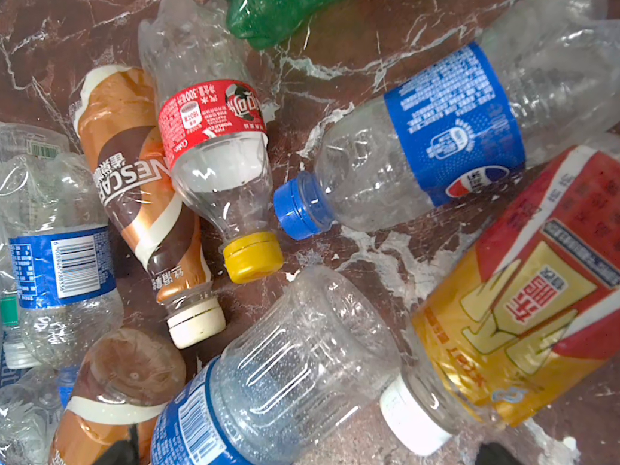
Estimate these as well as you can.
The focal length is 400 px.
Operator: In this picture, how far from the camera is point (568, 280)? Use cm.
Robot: 13.5 cm or so.
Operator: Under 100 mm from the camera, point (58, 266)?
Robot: No.
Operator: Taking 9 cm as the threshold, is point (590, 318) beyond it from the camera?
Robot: Yes.
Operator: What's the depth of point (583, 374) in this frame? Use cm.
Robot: About 14.5 cm.
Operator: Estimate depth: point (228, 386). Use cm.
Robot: It's 18.2 cm away.
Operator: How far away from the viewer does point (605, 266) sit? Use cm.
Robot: Close to 13.2 cm.
